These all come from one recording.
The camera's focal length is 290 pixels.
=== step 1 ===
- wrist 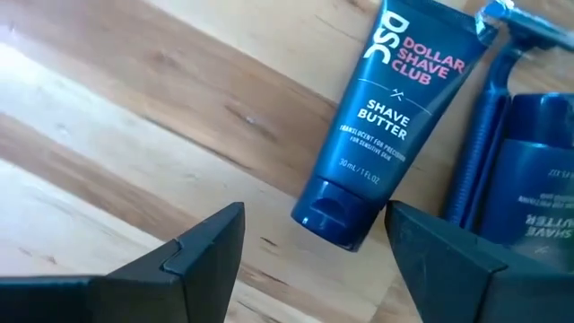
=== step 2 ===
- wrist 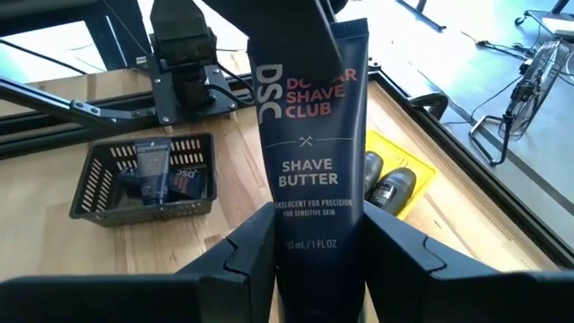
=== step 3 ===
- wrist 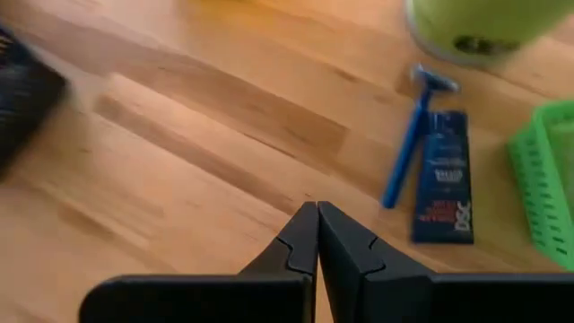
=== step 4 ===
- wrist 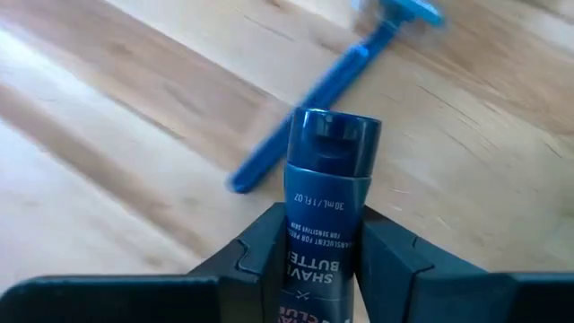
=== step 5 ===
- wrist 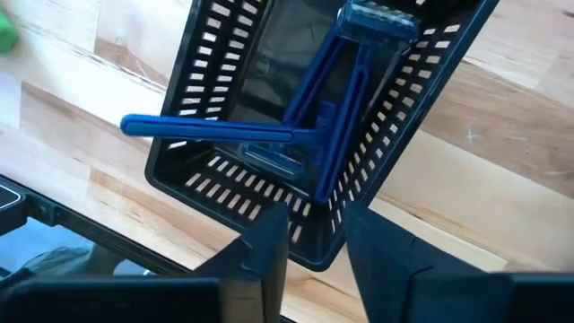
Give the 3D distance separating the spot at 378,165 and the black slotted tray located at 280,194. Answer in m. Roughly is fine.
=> 0.08 metres
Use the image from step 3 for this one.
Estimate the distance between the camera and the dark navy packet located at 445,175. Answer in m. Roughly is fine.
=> 0.22 metres
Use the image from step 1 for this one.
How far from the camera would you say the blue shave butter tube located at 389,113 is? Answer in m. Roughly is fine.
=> 0.10 metres
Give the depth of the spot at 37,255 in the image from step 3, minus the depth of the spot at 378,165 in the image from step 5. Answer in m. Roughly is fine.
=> 0.14 metres
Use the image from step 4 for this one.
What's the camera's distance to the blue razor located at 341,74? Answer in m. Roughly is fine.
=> 0.13 metres
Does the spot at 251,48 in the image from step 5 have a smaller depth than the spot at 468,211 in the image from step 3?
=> yes
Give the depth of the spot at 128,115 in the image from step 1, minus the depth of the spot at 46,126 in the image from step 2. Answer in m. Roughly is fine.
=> -0.33 metres
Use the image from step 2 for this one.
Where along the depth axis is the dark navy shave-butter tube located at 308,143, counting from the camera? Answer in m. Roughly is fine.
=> 0.09 metres
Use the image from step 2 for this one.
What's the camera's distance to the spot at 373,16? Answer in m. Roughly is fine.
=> 2.85 metres
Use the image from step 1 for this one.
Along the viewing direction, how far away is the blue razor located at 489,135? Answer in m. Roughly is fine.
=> 0.11 metres
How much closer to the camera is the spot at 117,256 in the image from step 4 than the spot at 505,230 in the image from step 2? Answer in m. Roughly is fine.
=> 0.25 metres
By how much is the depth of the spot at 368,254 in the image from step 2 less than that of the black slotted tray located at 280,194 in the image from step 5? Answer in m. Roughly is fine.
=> 0.10 metres
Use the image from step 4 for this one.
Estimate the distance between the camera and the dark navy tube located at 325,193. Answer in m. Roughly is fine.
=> 0.08 metres
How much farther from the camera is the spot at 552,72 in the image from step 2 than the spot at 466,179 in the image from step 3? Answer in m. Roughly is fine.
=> 1.26 metres
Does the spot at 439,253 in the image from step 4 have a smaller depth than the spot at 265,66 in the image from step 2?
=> yes
